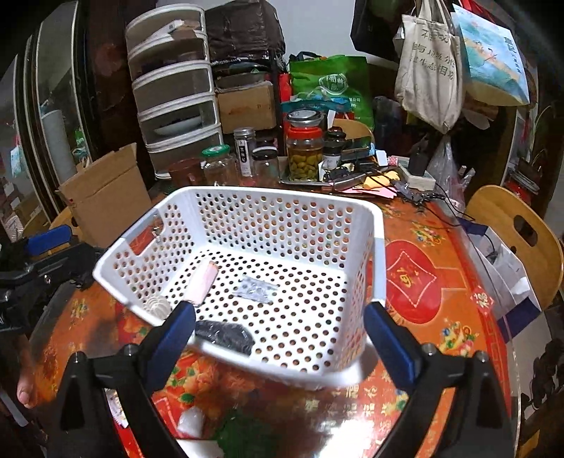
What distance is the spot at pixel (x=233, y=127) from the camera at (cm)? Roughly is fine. 87 cm
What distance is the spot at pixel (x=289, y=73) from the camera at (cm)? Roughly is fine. 84 cm
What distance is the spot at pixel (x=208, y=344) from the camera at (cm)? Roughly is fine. 13 cm
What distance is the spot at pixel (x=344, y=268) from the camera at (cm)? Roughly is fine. 31 cm
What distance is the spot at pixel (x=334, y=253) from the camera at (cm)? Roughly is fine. 31 cm
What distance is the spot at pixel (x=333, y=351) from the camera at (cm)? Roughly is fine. 23 cm
